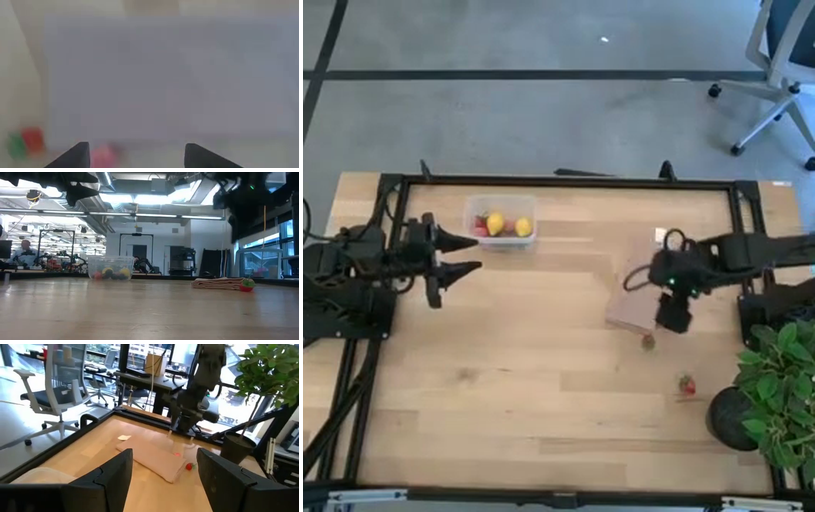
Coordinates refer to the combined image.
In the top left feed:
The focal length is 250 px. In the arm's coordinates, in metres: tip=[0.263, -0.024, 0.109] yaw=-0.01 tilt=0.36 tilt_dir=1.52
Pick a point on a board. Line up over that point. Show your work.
Board: pixel (170, 79)
Going straight down, the gripper lands at: (128, 139)
Error right in the image ≈ 0.036 m
Error up in the image ≈ 0.052 m
Image right, in the arm's axes = (cos(yaw), sin(yaw)) = (cos(-0.01), sin(-0.01)) = (1.000, -0.010)
Image up, in the arm's axes = (-sin(yaw), cos(yaw)) = (0.010, 1.000)
Move = error right * image right + error up * image up = 0.036 * (1.000, -0.010) + 0.052 * (0.010, 1.000) = (0.037, 0.052) m
Goal = tip + move = (0.263, -0.024) + (0.037, 0.052) = (0.300, 0.028) m
Length of the move = sqrt(0.037^2 + 0.052^2) = 0.064 m
Lined up before moving (within 0.02 m)? 0.064 >= 0.02, so no
